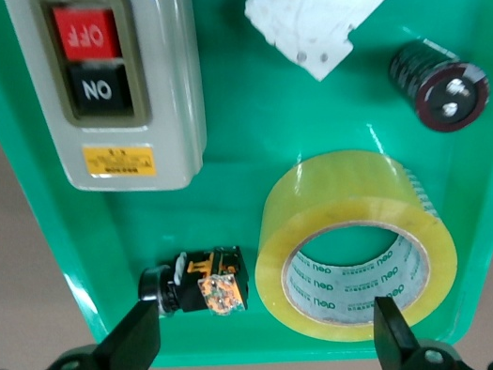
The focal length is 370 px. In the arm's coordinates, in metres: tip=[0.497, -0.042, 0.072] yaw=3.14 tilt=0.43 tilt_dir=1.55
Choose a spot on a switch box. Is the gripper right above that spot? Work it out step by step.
Switch box: pixel (105, 70)
Going straight down, the gripper lands at: (271, 254)
Error right in the picture ≈ -0.058 m
Error up in the picture ≈ 0.100 m
Picture right, in the arm's axes = (cos(yaw), sin(yaw)) = (cos(3.14), sin(3.14)) = (-1.000, 0.002)
Picture up, in the arm's axes = (-sin(yaw), cos(yaw)) = (-0.002, -1.000)
Move = error right × picture right + error up × picture up = -0.058 × (-1.000, 0.002) + 0.100 × (-0.002, -1.000) = (0.058, -0.100) m
Goal = tip + move = (0.497, -0.042) + (0.058, -0.100) = (0.555, -0.142) m
Distance to move = √(0.058² + (-0.100)²) = 0.116 m
Lined up (within 0.02 m)? 0.116 ≥ 0.02, so no
